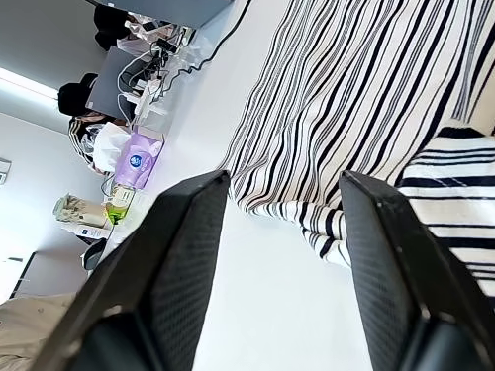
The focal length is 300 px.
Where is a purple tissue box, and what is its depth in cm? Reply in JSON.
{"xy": [140, 153], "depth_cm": 67.1}
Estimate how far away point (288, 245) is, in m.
0.201
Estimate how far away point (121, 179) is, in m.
0.674
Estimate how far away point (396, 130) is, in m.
0.159
